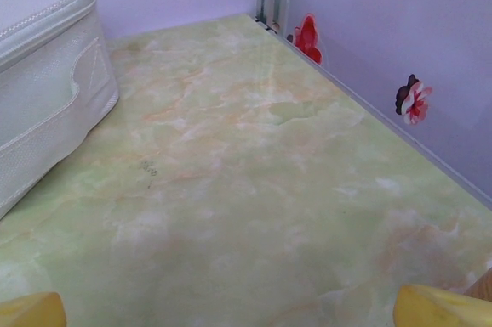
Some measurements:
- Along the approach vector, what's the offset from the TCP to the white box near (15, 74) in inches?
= 4.5
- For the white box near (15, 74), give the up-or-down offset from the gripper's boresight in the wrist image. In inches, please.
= 1.9 up
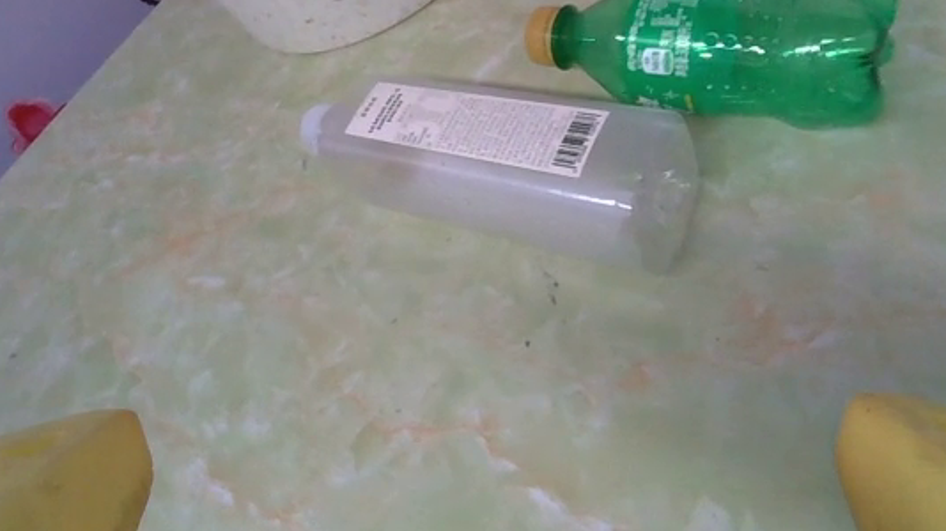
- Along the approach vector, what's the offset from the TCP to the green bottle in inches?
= 7.7
